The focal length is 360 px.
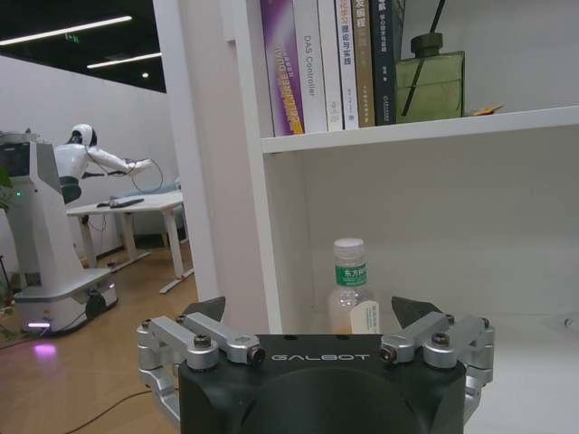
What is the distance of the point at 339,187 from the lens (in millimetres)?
663

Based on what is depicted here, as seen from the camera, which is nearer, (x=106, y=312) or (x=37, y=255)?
(x=37, y=255)

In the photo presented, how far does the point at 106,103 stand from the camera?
4.30m

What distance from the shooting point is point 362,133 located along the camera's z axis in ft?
1.33

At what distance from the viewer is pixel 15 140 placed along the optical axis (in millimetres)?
2228

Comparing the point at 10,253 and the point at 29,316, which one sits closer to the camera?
the point at 29,316

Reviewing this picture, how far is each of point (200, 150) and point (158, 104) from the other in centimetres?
499.4

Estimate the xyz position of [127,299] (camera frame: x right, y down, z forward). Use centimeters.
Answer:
(-134.6, 63.8, 291.3)

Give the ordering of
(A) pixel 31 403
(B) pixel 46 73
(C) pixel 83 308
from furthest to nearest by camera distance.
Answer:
1. (B) pixel 46 73
2. (C) pixel 83 308
3. (A) pixel 31 403

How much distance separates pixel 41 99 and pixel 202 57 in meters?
3.88

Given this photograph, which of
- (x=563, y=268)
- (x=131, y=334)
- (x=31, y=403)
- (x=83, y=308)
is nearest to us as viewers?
(x=563, y=268)

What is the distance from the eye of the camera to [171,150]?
516.4 cm

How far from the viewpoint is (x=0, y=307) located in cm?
261.4

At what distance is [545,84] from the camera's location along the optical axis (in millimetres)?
554

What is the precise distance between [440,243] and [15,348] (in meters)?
2.73

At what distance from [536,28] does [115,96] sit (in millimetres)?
4838

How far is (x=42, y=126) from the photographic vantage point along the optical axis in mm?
3572

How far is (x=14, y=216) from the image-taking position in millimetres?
2274

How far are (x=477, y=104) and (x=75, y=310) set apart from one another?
2.70 m

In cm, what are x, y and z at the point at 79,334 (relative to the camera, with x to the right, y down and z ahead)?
(-142.8, 76.2, 238.4)

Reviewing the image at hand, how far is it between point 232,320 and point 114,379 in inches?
57.28

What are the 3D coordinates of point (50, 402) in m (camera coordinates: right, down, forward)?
(-1.166, 0.876, 1.712)

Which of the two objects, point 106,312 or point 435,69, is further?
point 106,312
